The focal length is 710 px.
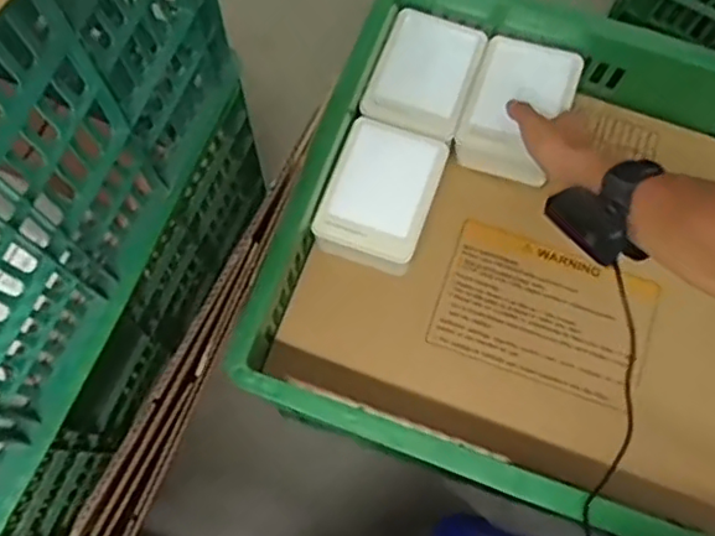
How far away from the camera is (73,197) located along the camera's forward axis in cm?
51.7

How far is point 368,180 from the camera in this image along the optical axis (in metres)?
0.703

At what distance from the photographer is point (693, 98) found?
29.15 inches

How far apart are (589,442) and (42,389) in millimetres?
492

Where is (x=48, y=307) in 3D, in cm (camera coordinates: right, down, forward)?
(-23.9, 3.1, 55.7)

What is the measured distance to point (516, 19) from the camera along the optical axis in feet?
2.362

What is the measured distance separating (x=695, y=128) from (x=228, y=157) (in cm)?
51.5

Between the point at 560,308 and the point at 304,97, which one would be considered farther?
the point at 304,97

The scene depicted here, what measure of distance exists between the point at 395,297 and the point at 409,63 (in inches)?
9.84

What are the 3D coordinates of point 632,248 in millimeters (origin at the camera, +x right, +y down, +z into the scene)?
(215, -16, 554)

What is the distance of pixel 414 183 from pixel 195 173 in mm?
222

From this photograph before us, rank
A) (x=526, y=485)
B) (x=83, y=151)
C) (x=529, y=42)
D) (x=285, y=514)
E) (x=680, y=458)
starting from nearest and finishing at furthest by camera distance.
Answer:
(x=83, y=151), (x=526, y=485), (x=680, y=458), (x=529, y=42), (x=285, y=514)

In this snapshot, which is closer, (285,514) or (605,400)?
(605,400)

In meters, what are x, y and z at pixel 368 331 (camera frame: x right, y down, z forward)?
(0.011, 0.062, 0.706)

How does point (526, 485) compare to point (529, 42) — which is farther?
point (529, 42)

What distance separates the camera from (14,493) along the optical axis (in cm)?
57.9

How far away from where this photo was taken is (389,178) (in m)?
0.703

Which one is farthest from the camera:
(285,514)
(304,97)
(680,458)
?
(304,97)

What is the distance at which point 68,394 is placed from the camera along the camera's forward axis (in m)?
0.607

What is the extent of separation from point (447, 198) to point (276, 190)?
0.744 feet

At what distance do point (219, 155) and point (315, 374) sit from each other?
25.8 centimetres

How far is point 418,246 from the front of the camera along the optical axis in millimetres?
718

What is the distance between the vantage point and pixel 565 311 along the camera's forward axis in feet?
2.337
